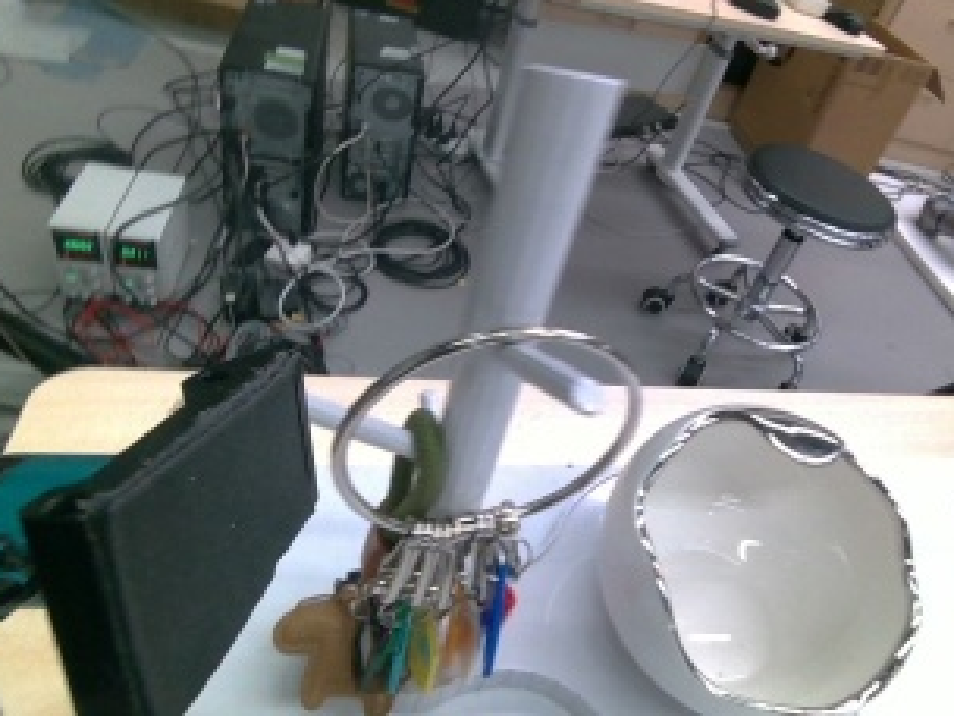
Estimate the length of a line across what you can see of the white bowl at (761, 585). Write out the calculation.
True span ≈ 13.4 cm
Edges: (604, 560), (911, 560)
Span in pixels = 911 − 604 = 307 px
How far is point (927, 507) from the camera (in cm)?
45.8
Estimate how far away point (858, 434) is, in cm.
50.4
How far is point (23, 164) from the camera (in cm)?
143.7
